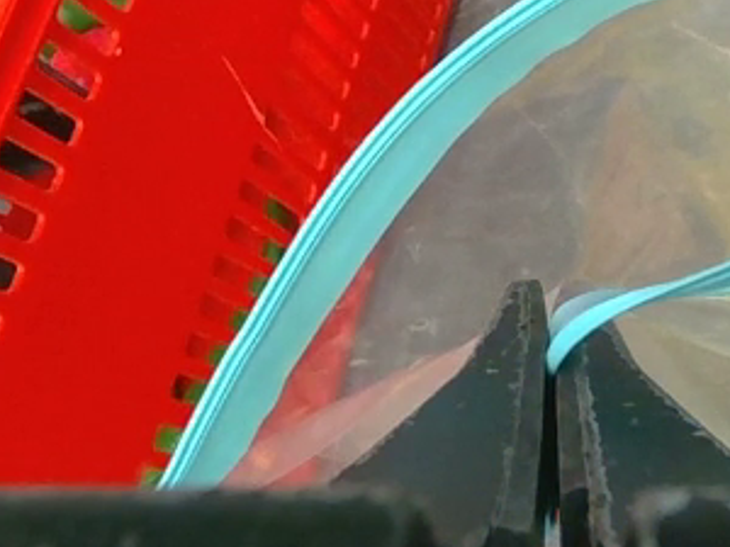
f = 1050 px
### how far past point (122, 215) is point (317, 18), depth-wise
Around 0.074 m.

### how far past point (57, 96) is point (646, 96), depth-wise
Around 0.115 m.

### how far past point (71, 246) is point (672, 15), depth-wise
Around 0.101 m.

